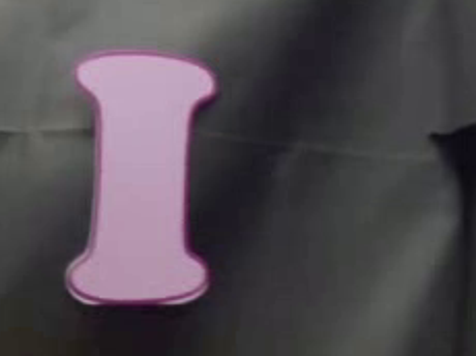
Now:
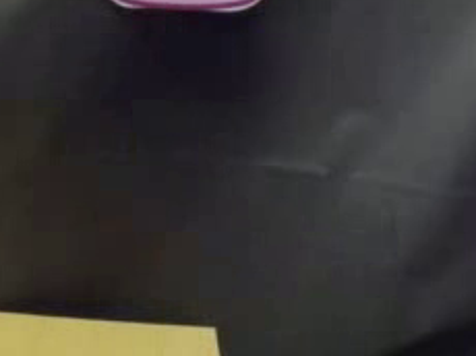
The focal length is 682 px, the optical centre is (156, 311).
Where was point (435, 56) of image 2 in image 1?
[350, 316]
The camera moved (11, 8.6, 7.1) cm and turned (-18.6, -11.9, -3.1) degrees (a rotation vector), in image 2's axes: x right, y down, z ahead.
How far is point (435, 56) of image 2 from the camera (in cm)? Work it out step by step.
Same point in image 1: (350, 316)
Lens distortion: too large to triangulate
Estimated depth ≈ 67.2 cm
